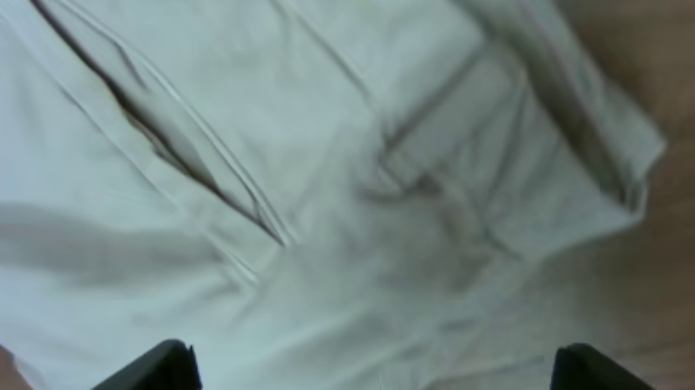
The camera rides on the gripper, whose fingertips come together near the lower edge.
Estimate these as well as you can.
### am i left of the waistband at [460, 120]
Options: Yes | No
Yes

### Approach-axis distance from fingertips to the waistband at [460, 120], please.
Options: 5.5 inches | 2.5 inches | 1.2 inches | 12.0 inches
5.5 inches

